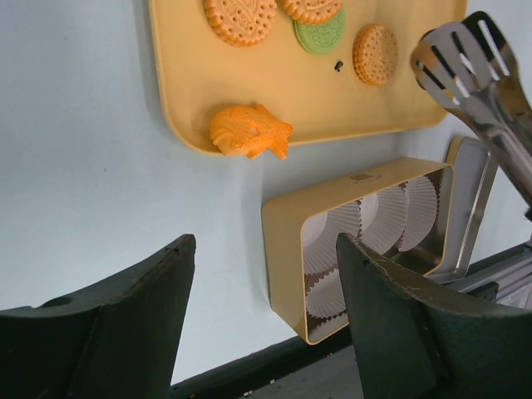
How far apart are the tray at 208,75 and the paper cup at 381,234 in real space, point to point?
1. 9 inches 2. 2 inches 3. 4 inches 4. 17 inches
1. 9 inches

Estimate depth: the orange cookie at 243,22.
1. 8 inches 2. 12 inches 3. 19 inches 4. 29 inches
1. 8 inches

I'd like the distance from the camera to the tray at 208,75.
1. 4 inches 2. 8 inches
2. 8 inches

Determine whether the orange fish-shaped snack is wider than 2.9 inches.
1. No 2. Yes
1. No

